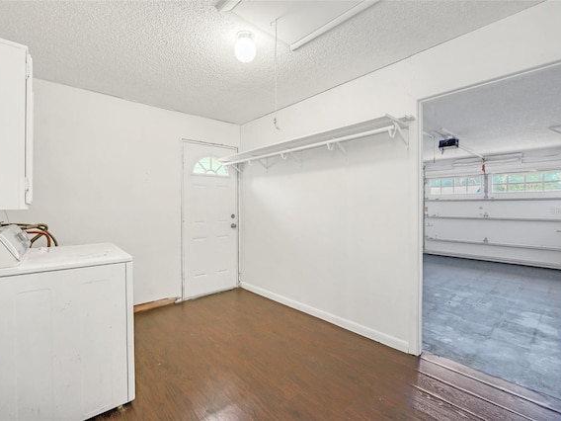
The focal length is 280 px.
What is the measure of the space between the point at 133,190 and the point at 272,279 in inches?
80.9

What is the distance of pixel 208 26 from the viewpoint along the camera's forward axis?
1.96 metres

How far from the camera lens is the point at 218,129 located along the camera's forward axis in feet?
13.3

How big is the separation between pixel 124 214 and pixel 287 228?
6.36 ft

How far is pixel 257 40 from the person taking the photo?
7.02ft

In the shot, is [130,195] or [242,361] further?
[130,195]

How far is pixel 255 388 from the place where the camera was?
1.98 metres

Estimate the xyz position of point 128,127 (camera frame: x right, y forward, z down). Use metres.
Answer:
(-1.78, 3.25, -0.97)

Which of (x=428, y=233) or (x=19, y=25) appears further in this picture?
(x=428, y=233)

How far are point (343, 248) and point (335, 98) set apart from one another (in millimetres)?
1582

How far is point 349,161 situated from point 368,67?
34.1 inches

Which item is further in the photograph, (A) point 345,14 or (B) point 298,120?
(B) point 298,120

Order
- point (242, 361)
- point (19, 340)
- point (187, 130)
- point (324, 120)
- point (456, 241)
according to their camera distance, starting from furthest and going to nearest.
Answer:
point (456, 241)
point (187, 130)
point (324, 120)
point (242, 361)
point (19, 340)

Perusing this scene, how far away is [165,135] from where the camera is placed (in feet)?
11.6

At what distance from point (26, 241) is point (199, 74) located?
76.8 inches

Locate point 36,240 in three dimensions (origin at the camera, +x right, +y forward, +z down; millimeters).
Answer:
(-2330, 2610, 286)

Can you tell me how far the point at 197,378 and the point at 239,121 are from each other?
3.24 meters

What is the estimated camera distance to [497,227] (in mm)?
6547

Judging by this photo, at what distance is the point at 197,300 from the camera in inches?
145

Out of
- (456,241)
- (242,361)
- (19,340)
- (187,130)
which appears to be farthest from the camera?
(456,241)

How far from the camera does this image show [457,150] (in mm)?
6231

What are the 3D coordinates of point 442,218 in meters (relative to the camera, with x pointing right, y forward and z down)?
(4.12, 7.39, 0.21)

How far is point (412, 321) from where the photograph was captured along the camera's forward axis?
245cm
